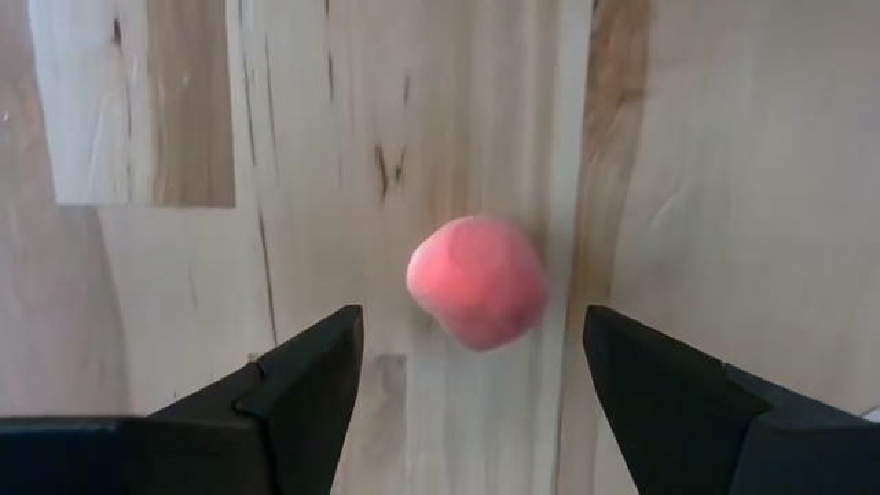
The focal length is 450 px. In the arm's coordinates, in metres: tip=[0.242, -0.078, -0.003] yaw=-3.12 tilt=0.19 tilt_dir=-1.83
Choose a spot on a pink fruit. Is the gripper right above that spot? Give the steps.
Pink fruit: at (479, 279)
Going straight down, the gripper lands at: (483, 328)
Error right in the image ≈ -0.002 m
Error up in the image ≈ 0.013 m
Image right, in the arm's axes = (cos(yaw), sin(yaw)) = (cos(-3.12), sin(-3.12)) = (-1.000, -0.022)
Image up, in the arm's axes = (-sin(yaw), cos(yaw)) = (0.022, -1.000)
Move = error right · image right + error up · image up = -0.002 · (-1.000, -0.022) + 0.013 · (0.022, -1.000) = (0.002, -0.013) m
Goal = tip + move = (0.242, -0.078) + (0.002, -0.013) = (0.244, -0.091) m
Length of the move = √(0.002² + (-0.013)²) = 0.013 m
Lined up (within 0.02 m)? 0.013 < 0.02, so yes
